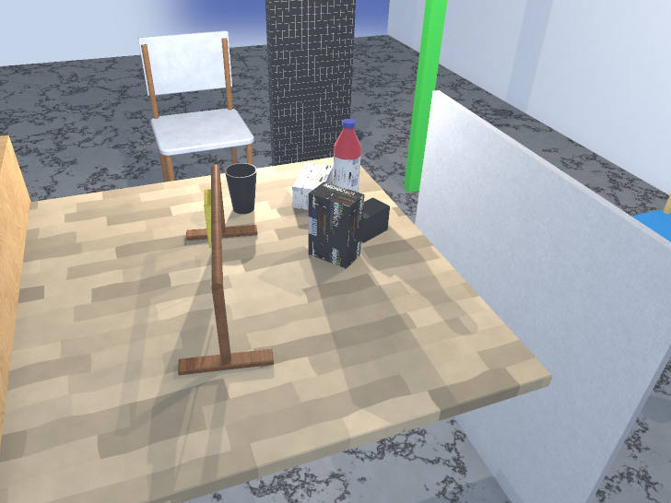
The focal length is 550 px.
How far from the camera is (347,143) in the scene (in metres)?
1.298

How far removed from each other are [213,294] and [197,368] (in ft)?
0.515

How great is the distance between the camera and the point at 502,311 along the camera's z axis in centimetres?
150.2

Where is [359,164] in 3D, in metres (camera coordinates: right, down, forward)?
(0.057, -0.212, 1.340)

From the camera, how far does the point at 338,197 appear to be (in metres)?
1.110

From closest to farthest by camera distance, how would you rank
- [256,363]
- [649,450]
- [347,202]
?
[256,363]
[347,202]
[649,450]

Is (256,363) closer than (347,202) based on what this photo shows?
Yes

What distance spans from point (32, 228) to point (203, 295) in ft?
1.618

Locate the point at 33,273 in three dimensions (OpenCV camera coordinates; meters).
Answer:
(-0.626, 0.045, 1.128)

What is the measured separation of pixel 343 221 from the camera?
1.109 m

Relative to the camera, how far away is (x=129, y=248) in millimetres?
1209

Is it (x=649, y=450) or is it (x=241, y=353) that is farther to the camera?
(x=649, y=450)

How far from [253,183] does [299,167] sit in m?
0.273

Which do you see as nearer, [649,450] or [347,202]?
[347,202]

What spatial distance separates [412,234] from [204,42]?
6.085 ft

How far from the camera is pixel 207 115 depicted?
2.797m

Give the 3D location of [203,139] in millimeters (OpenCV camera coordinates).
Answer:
(-620, -525, 2562)

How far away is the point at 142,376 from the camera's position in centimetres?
91.6

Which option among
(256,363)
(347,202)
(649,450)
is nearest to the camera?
(256,363)

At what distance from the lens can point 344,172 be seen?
4.379 ft

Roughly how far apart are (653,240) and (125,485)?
968 millimetres

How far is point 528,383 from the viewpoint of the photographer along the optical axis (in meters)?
0.936

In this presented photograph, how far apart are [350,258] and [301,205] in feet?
0.831
